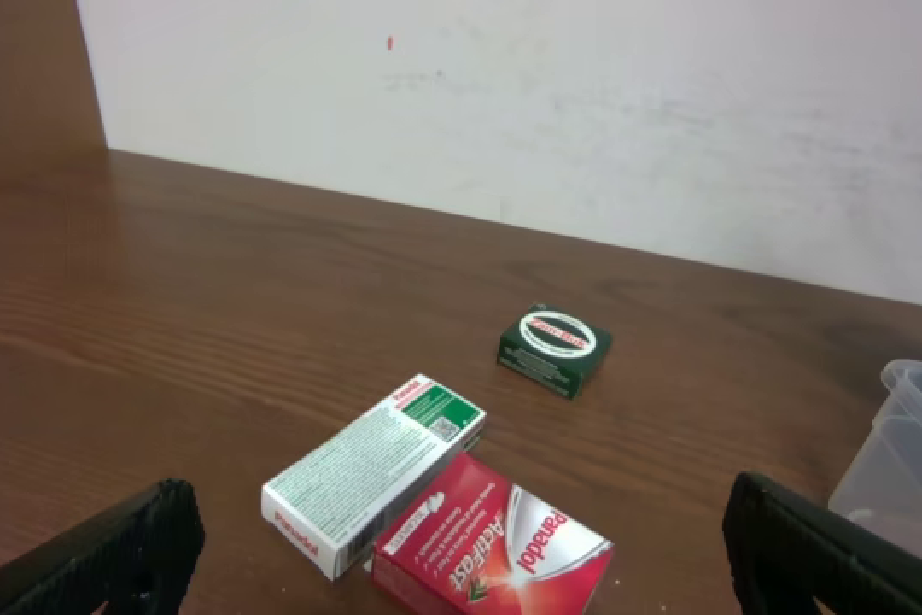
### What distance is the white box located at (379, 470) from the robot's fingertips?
Estimated at 19.1 centimeters.

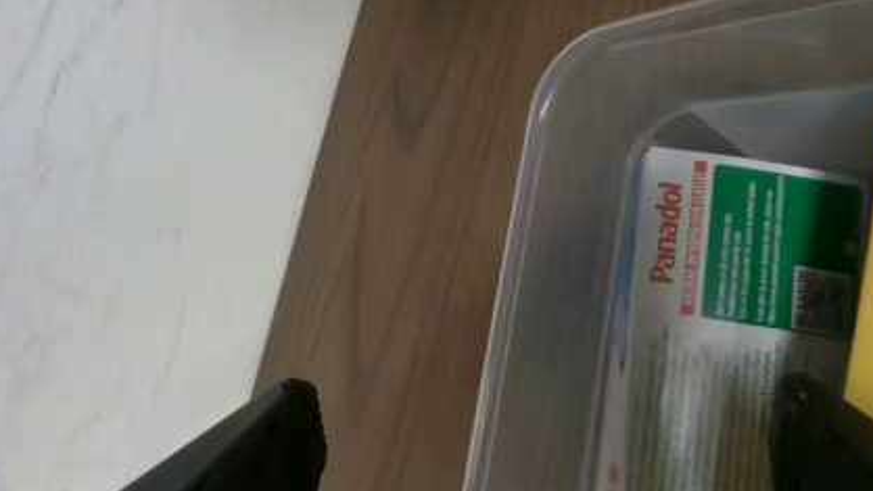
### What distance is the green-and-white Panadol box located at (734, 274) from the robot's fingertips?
Estimated at 7.0 centimeters.

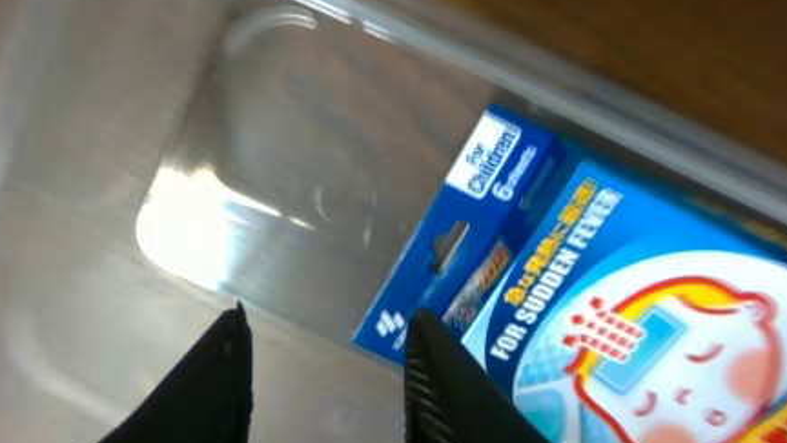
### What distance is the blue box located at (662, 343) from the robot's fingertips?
Estimated at 11.9 centimeters.

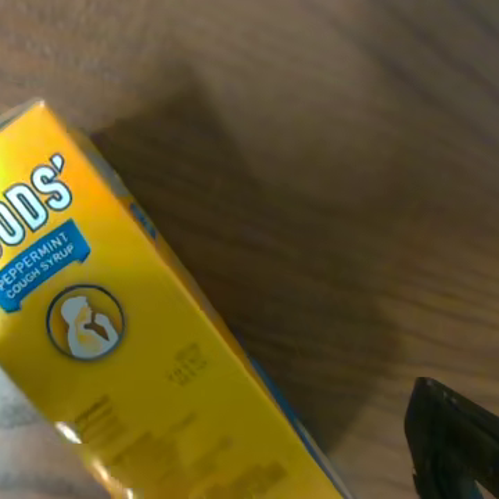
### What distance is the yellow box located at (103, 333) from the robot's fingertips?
Estimated at 2.6 centimeters.

